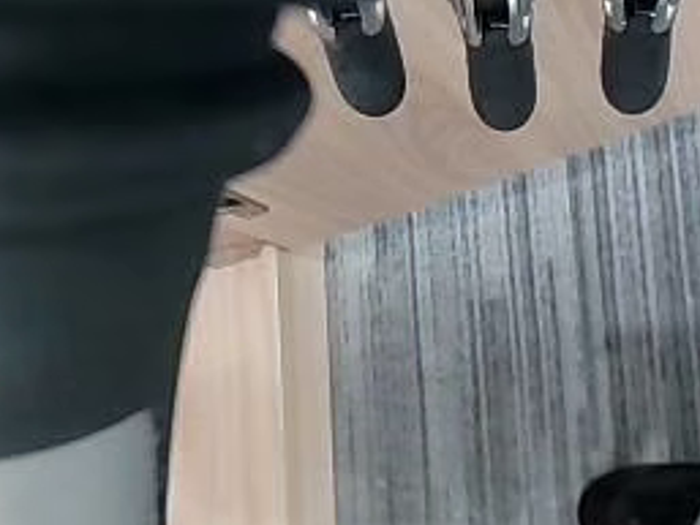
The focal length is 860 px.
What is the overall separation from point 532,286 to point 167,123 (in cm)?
59.2

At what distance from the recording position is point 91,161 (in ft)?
0.17

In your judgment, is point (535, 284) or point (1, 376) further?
point (535, 284)

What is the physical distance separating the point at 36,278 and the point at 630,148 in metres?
0.60

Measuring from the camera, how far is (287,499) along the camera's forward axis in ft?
2.04

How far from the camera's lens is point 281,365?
2.100 ft

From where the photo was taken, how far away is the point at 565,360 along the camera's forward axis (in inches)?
24.01

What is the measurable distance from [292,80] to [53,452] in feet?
0.10

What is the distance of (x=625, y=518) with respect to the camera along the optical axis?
22.22 inches

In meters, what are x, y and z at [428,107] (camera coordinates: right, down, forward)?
(0.045, -0.087, 0.483)

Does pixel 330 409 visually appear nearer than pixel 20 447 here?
No

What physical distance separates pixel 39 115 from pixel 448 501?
62.2 cm

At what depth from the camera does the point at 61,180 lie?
0.05m

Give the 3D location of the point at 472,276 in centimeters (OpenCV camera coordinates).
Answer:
(9.4, 1.1, 65.0)

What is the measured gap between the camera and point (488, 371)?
63.5 cm

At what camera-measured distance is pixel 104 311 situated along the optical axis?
6.0 cm

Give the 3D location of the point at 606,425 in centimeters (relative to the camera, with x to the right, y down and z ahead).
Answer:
(18.2, 11.8, 59.0)

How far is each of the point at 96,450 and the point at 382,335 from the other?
2.009 ft

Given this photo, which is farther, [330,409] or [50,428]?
[330,409]

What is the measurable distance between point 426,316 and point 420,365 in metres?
0.04

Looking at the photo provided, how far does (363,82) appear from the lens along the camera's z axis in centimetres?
17.4
